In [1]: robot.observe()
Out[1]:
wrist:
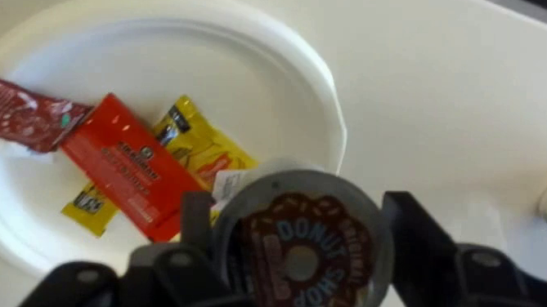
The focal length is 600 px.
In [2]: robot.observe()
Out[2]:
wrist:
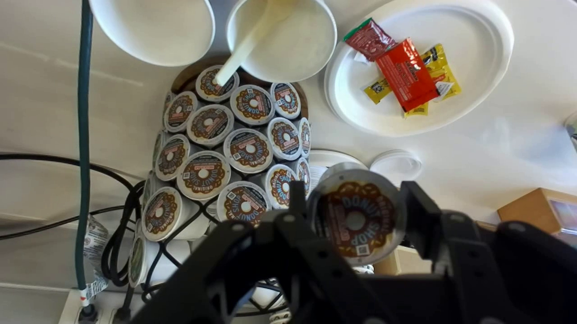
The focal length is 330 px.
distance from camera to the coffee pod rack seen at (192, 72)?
I'd estimate 401 mm.

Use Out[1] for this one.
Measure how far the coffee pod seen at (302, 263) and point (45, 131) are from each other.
I get 192 mm.

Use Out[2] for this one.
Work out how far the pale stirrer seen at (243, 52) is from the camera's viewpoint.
Looks like 276 mm.

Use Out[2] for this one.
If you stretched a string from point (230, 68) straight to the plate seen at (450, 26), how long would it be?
It comes to 266 mm.

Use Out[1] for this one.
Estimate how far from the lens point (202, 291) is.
Around 109 mm.

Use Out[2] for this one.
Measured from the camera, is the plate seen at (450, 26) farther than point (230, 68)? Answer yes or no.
yes

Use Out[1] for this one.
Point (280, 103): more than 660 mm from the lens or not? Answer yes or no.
no

